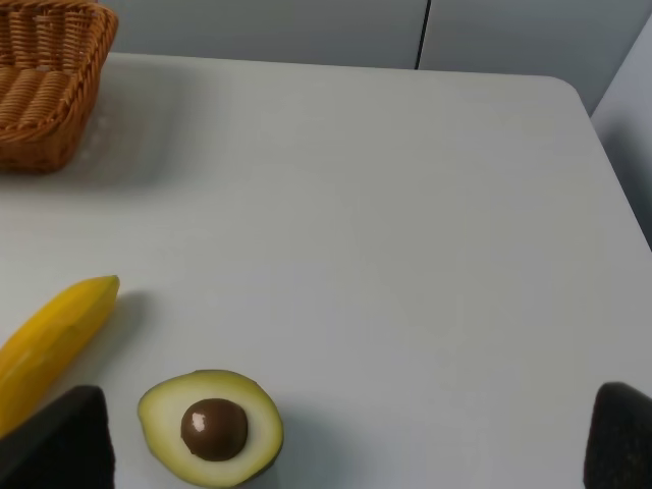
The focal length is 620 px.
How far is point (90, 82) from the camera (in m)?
0.513
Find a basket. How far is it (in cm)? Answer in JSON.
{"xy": [83, 92], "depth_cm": 50.3}
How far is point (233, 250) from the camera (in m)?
0.483
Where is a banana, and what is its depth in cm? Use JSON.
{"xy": [51, 341], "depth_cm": 38.2}
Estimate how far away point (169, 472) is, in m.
0.367
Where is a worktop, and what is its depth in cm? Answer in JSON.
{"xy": [408, 256], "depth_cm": 49.3}
